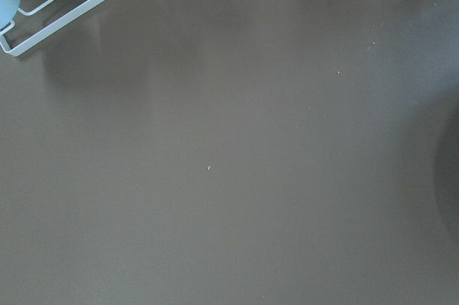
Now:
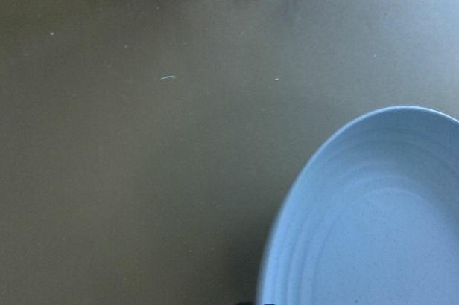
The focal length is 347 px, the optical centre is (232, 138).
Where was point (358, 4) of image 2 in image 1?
out of view
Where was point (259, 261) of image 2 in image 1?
out of view
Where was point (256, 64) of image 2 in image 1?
out of view
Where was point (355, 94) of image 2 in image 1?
out of view
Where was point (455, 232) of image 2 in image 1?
out of view
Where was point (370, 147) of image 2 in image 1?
out of view
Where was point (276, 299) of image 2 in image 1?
out of view
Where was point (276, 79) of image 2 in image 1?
out of view
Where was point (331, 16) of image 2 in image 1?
out of view
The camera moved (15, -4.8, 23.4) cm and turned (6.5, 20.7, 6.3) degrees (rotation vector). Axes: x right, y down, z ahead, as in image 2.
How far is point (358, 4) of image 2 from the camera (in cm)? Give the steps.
Match in image 1: out of view, so can't triangulate
Depth by eye: about 26.2 cm
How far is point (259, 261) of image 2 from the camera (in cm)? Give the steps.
Match in image 1: out of view, so can't triangulate
Depth by eye: about 20.2 cm
